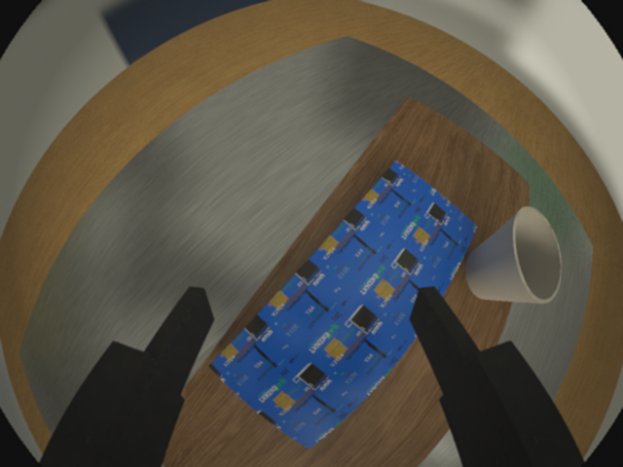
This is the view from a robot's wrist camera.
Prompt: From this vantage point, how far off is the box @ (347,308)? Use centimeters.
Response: around 16cm

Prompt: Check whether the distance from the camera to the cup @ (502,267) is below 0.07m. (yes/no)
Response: no

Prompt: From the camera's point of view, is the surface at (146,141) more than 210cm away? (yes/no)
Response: no

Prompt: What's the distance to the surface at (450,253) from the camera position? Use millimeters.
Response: around 174mm

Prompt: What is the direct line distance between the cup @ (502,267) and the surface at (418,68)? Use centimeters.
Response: around 41cm

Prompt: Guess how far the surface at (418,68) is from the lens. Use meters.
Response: around 0.32m

